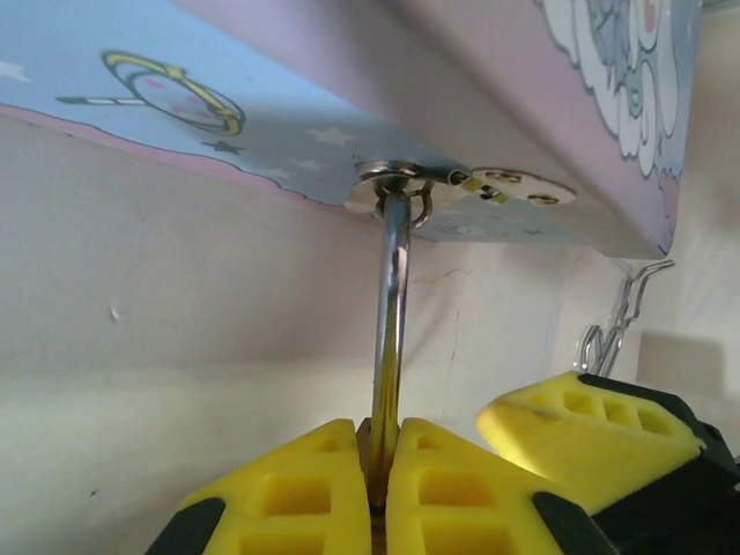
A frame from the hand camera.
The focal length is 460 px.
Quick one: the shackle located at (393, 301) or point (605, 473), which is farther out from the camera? point (605, 473)
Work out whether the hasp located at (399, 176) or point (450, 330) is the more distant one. point (450, 330)
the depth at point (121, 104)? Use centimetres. 6.3 centimeters
